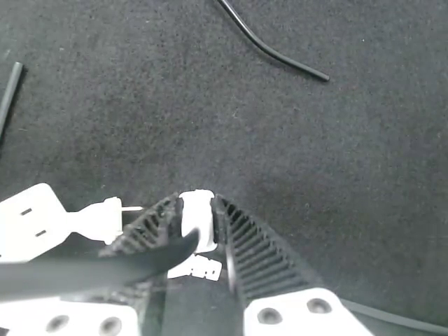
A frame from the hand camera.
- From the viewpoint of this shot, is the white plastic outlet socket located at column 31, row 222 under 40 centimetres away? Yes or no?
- yes
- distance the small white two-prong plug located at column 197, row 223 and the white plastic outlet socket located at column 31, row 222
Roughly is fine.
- 10 centimetres
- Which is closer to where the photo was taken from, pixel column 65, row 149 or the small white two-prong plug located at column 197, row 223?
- the small white two-prong plug located at column 197, row 223
